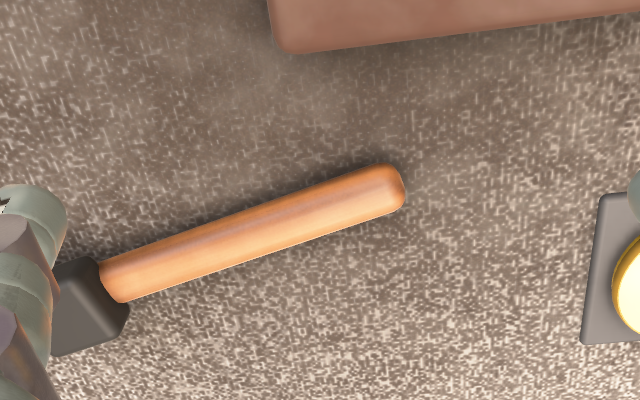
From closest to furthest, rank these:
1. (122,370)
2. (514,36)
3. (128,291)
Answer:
1. (514,36)
2. (128,291)
3. (122,370)

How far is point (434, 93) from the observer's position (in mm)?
346

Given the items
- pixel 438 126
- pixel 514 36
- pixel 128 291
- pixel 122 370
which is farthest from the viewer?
pixel 122 370

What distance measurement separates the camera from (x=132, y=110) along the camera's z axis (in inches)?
13.88

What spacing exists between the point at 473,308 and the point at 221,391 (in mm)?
225

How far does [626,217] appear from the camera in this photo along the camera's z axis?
384mm

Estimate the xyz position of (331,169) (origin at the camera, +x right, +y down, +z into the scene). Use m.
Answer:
(0.008, -0.020, 0.373)

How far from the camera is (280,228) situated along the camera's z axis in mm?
367

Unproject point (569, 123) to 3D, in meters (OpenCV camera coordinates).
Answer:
(0.159, -0.049, 0.356)

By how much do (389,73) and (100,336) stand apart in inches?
10.45

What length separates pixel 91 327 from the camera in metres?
0.385

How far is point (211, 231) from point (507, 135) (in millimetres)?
205

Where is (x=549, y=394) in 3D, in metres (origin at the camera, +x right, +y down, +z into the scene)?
(0.198, 0.168, 0.482)

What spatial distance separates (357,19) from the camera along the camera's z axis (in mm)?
280

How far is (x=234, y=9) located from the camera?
1.054ft

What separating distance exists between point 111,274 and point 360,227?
17.8 cm

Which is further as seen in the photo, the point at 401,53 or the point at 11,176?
the point at 11,176

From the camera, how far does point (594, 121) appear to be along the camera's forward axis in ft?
1.164

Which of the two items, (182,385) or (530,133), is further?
(182,385)

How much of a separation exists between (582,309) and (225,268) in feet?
0.906

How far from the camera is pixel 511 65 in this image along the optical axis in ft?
1.105

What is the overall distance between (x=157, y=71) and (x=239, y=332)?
0.217 m

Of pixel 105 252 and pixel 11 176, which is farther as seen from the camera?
pixel 105 252
